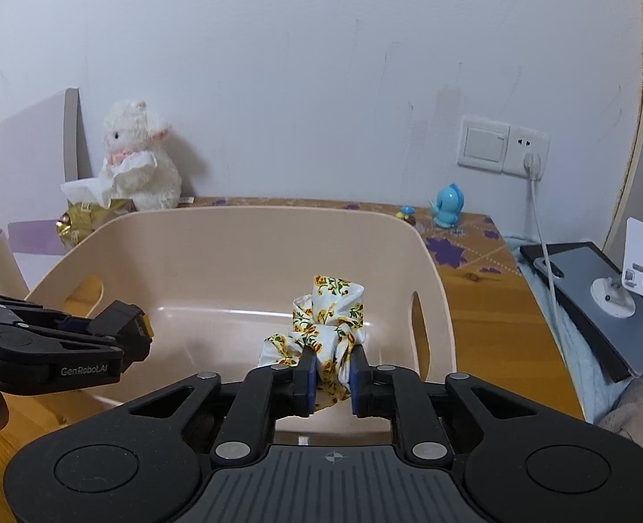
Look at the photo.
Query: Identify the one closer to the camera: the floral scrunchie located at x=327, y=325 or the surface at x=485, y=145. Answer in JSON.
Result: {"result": "floral scrunchie located at x=327, y=325"}
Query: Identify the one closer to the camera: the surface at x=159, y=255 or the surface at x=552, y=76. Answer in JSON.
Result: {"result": "surface at x=159, y=255"}
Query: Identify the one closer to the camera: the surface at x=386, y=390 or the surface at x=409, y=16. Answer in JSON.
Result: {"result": "surface at x=386, y=390"}
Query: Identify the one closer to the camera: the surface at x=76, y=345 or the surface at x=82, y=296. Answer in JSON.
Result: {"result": "surface at x=76, y=345"}
